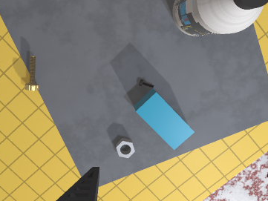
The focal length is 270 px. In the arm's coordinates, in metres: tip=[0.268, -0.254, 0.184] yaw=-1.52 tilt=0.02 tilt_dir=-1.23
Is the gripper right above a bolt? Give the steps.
Bolt: pixel (145, 84)
Where the gripper would land: (135, 86)
Offset right in the image ~ 0.013 m
Offset up in the image ~ 0.005 m
Image right, in the arm's axes = (cos(yaw), sin(yaw)) = (cos(-1.52), sin(-1.52)) = (0.051, -0.999)
Image up, in the arm's axes = (-sin(yaw), cos(yaw)) = (0.999, 0.051)
Move = offset right * image right + offset up * image up = 0.013 * (0.051, -0.999) + 0.005 * (0.999, 0.051) = (0.006, -0.013) m
Target = tip + move = (0.268, -0.254) + (0.006, -0.013) = (0.274, -0.267) m
Length of the move = sqrt(0.006**2 + (-0.013)**2) = 0.014 m
Lined up (within 0.02 m)? 0.014 < 0.02, so yes
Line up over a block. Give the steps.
Block: pixel (163, 119)
Where the gripper would land: (135, 86)
Offset right in the image ~ 0.037 m
Offset up in the image ~ -0.040 m
Image right, in the arm's axes = (cos(yaw), sin(yaw)) = (cos(-1.52), sin(-1.52)) = (0.051, -0.999)
Image up, in the arm's axes = (-sin(yaw), cos(yaw)) = (0.999, 0.051)
Move = offset right * image right + offset up * image up = 0.037 * (0.051, -0.999) + (-0.040) * (0.999, 0.051) = (-0.038, -0.039) m
Target = tip + move = (0.268, -0.254) + (-0.038, -0.039) = (0.230, -0.293) m
Length of the move = sqrt((-0.038)**2 + (-0.039)**2) = 0.054 m
Lined up to begin with (within 0.02 m)? 0.054 >= 0.02, so no
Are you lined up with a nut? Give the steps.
Nut: pixel (127, 153)
Where the gripper would land: (135, 86)
Offset right in the image ~ -0.011 m
Offset up in the image ~ -0.102 m
Image right, in the arm's axes = (cos(yaw), sin(yaw)) = (cos(-1.52), sin(-1.52)) = (0.051, -0.999)
Image up, in the arm's axes = (-sin(yaw), cos(yaw)) = (0.999, 0.051)
Move = offset right * image right + offset up * image up = -0.011 * (0.051, -0.999) + (-0.102) * (0.999, 0.051) = (-0.102, 0.006) m
Target = tip + move = (0.268, -0.254) + (-0.102, 0.006) = (0.166, -0.248) m
Length of the move = sqrt((-0.102)**2 + 0.006**2) = 0.102 m
Lined up (within 0.02 m)? 0.102 >= 0.02, so no
